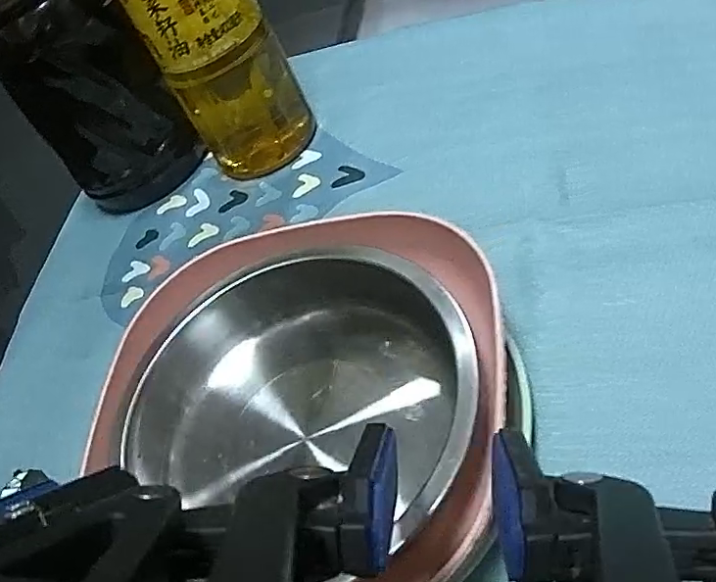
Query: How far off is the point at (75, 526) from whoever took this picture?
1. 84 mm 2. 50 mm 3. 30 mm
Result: 1.
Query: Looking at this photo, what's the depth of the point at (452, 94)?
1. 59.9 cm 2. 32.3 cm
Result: 2.
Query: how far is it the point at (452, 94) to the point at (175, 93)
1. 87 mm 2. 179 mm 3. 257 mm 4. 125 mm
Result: 4.
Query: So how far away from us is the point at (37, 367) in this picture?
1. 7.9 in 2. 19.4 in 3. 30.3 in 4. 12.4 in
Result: 4.
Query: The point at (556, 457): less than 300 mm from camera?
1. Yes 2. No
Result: 1.
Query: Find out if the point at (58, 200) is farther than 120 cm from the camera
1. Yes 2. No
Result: 2.
